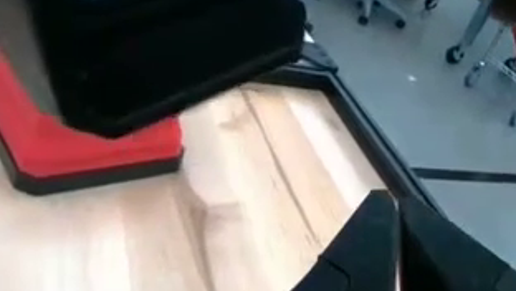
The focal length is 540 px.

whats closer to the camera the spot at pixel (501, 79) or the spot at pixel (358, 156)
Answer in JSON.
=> {"estimate": "spot at pixel (358, 156)"}
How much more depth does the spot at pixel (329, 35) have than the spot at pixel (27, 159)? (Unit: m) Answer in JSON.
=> {"estimate_m": 2.64}
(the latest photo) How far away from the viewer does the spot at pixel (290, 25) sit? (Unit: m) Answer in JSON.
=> {"estimate_m": 0.07}
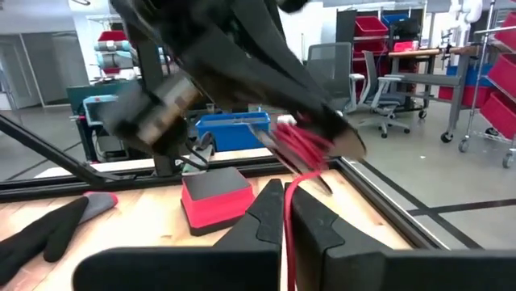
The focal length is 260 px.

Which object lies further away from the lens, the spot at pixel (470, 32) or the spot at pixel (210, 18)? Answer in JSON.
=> {"estimate": "spot at pixel (470, 32)"}
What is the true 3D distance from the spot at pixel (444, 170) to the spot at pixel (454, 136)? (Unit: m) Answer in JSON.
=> {"estimate_m": 0.92}
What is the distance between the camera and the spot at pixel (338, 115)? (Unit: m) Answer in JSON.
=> {"estimate_m": 0.14}
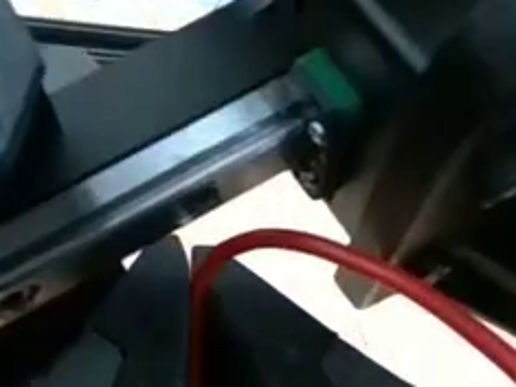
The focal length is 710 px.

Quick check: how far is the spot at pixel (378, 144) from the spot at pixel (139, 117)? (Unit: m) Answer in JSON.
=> {"estimate_m": 0.02}
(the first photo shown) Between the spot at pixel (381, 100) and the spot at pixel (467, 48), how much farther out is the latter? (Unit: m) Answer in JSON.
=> {"estimate_m": 0.76}
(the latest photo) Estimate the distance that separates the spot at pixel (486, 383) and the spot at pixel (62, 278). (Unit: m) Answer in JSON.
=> {"estimate_m": 0.34}
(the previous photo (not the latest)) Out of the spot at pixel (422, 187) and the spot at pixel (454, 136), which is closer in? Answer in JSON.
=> {"estimate": "spot at pixel (422, 187)"}
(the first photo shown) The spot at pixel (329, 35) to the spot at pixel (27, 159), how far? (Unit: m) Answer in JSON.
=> {"estimate_m": 2.76}
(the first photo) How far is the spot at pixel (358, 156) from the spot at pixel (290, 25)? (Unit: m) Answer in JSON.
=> {"estimate_m": 0.44}
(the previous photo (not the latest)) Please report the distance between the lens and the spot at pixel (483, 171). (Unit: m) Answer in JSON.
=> {"estimate_m": 2.13}
